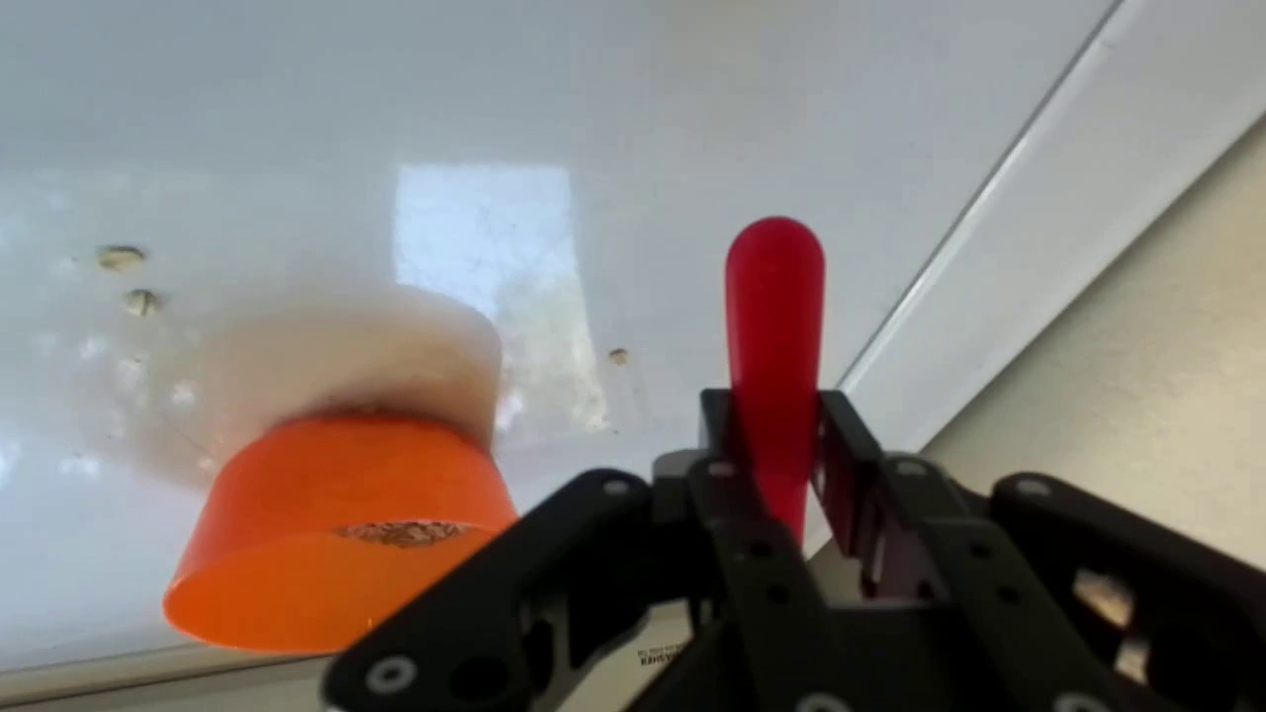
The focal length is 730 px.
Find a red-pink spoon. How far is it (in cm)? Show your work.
Pixel: (774, 297)
Edge pixels: (730, 381), (817, 381)
Size in pixels = 817 - 730 = 87 px
True size ≈ 1.9 cm
Distance from the camera = focal length × true size / size in pixels = 730 × 1.9 / 87 = 15.9 cm
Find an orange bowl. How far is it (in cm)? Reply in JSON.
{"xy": [346, 474], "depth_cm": 22.3}
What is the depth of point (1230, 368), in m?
0.309
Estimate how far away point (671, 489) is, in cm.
13.0
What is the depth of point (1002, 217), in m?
0.252
